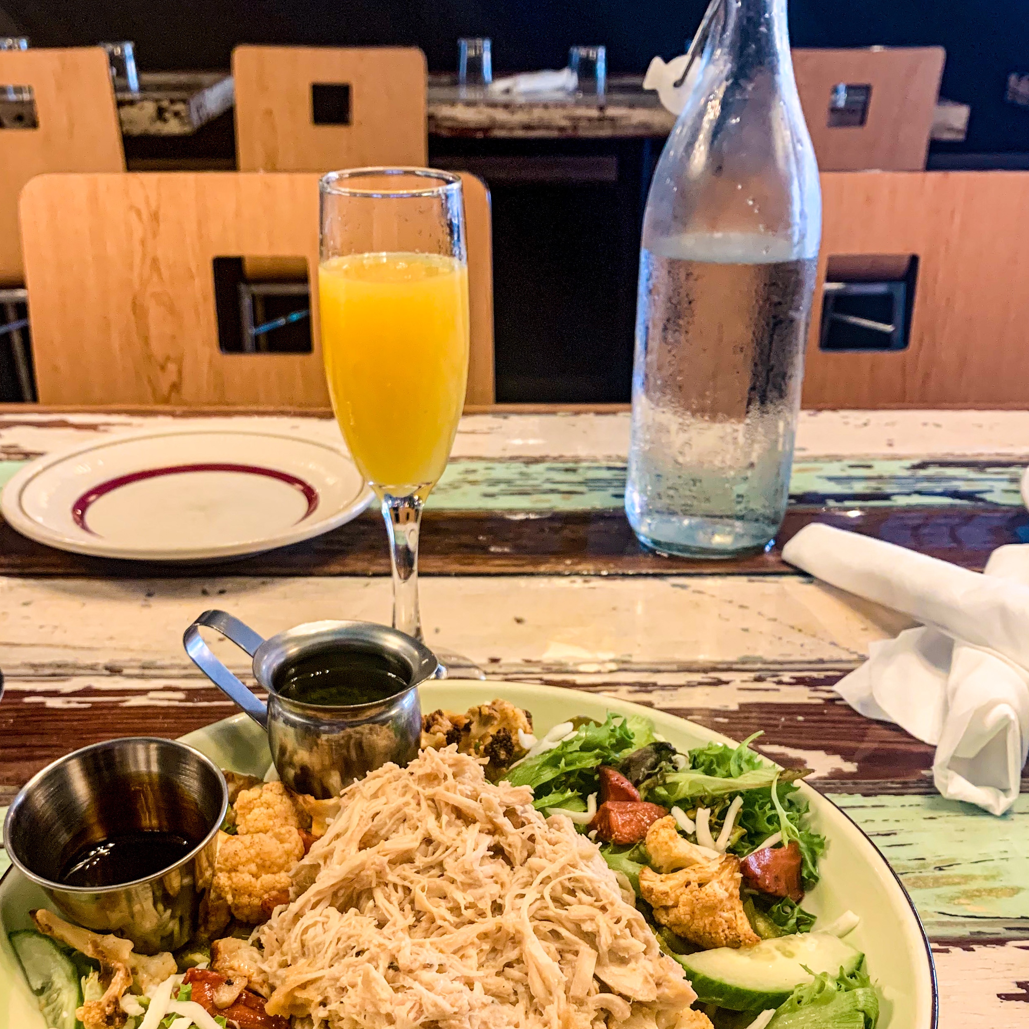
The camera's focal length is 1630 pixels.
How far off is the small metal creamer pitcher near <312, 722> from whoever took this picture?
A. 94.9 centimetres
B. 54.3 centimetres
B. 54.3 centimetres
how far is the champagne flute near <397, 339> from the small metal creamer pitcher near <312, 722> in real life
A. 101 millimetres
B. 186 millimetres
B. 186 millimetres
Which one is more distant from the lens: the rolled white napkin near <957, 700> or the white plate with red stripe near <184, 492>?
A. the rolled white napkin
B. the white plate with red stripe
B. the white plate with red stripe
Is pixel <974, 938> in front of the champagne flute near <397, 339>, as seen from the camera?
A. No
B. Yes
B. Yes
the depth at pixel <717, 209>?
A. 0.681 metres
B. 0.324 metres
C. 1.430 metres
A. 0.681 metres
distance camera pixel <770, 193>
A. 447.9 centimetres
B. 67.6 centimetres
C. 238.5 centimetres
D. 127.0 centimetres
B. 67.6 centimetres
